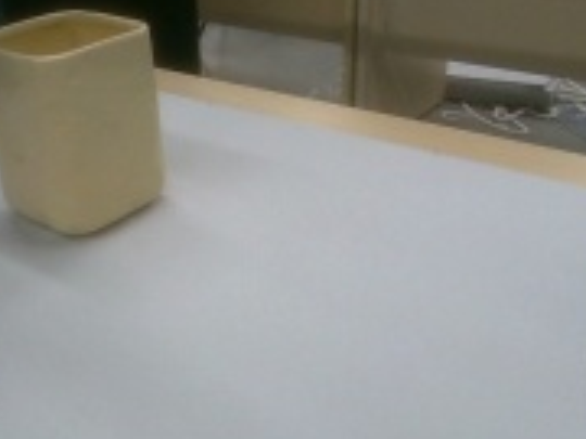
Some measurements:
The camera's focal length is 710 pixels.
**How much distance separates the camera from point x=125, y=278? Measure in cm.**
Approximately 36.8 cm.

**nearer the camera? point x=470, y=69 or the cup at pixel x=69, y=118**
The cup at pixel x=69, y=118.

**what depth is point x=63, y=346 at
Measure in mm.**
Approximately 320 mm.

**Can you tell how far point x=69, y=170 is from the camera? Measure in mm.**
Looks like 373 mm.

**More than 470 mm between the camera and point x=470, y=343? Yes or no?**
no

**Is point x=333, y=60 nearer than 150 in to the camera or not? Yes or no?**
yes

